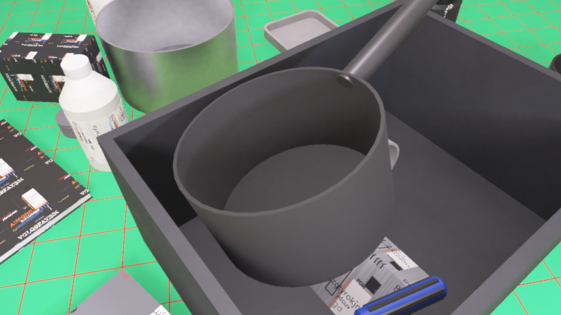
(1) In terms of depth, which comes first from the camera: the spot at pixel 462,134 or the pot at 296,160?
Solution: The pot at 296,160 is closer.
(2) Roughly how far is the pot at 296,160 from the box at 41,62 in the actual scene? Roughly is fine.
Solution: It comes to 423 millimetres.
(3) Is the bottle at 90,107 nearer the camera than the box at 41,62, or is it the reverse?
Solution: The bottle is nearer the lens.
